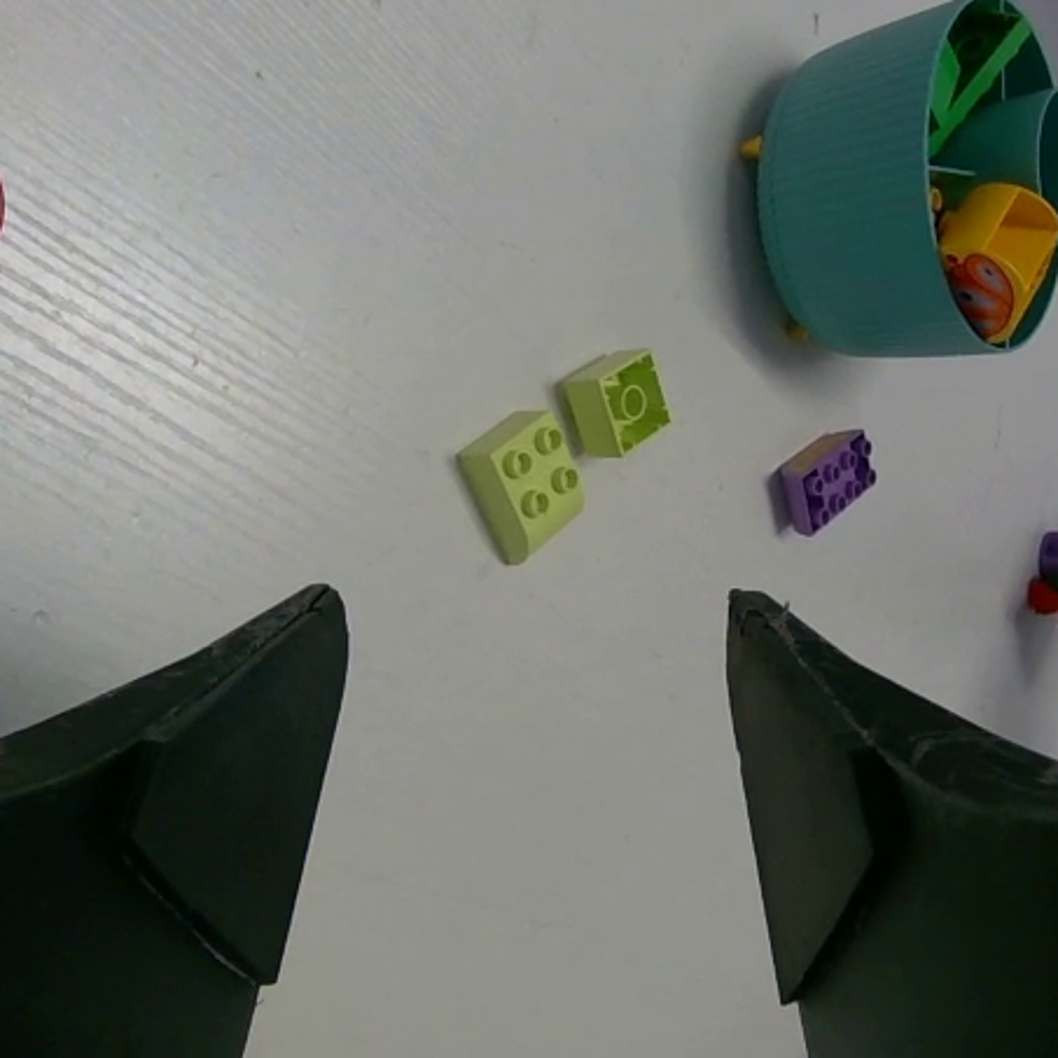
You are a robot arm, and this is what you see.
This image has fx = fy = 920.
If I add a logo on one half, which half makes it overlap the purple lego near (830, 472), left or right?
Right
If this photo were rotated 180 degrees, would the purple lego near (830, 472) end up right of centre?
No
